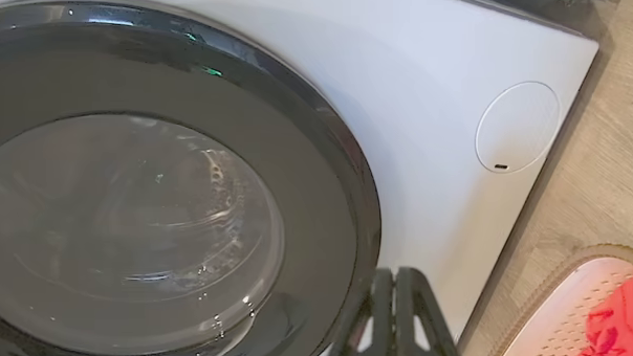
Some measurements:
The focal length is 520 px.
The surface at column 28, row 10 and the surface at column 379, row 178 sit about 0.334 meters from each other.
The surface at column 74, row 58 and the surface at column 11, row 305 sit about 0.304 meters from each other.
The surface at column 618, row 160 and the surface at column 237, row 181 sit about 0.408 meters from each other.
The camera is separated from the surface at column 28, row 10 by 0.396 meters.
